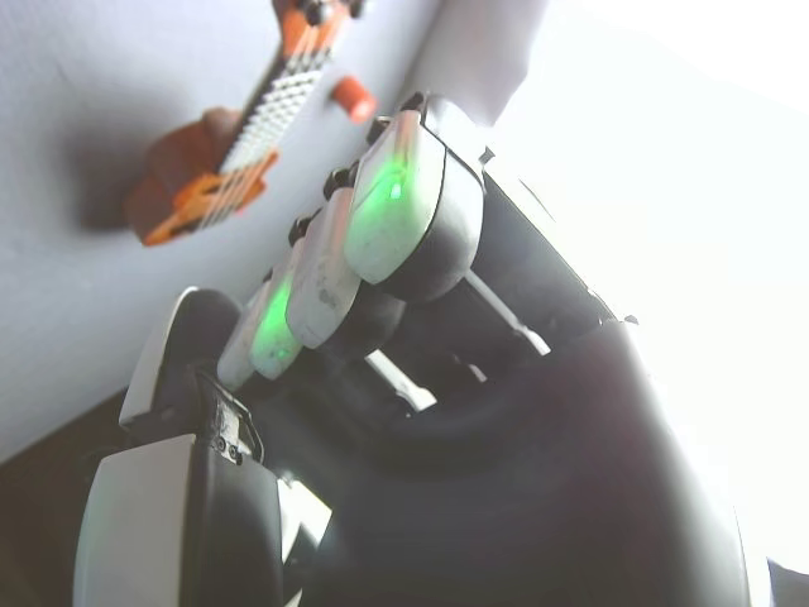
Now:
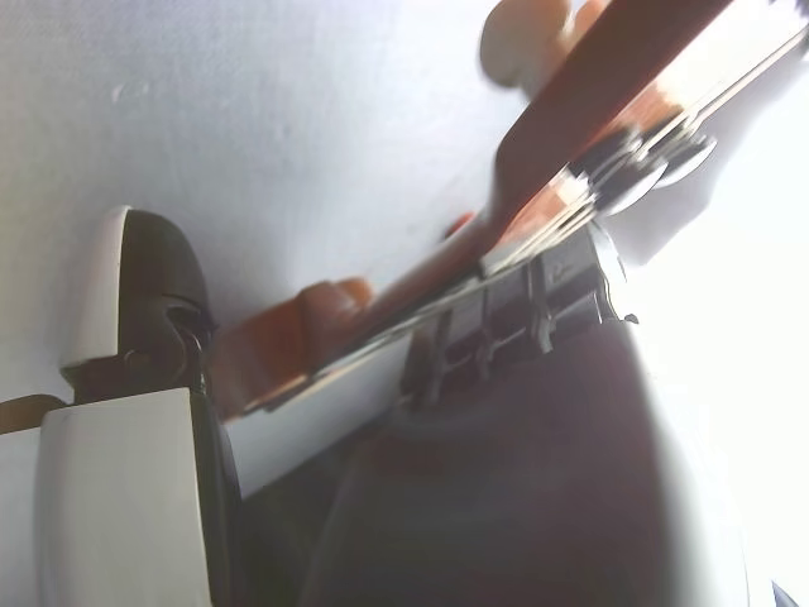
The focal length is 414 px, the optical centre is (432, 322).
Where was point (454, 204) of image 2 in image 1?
[331, 66]
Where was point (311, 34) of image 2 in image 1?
out of view
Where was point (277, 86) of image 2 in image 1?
out of view
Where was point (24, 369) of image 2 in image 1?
[5, 176]
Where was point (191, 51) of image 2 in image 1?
out of view
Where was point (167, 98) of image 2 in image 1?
out of view
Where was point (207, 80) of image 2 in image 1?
out of view
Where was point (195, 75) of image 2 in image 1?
out of view
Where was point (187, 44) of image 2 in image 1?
out of view
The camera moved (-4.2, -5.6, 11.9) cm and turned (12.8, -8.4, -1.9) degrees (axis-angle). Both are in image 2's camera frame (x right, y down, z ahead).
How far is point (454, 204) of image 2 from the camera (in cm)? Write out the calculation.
Same point in image 1: (331, 66)
Lens distortion: small
Without the rotation = (331, 66) rotated by (-12.8, 8.4, 1.9) degrees = (407, 182)
Parallax in x = 407 - 454 = -47 px
Pixels from centre = 407 - 432 = -25 px
Depth = (focal length * move right - pixels from centre * move ahead) / parallax = (414 * (-4.2) - (-25) * 11.9) / (-47) = (-1738.8 - (-297.5)) / (-47) = -1441.3 / (-47) = 30.7 cm
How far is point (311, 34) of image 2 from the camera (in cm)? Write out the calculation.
Same point in image 1: out of view, so can't triangulate
Depth by eye ≈ 15.0 cm
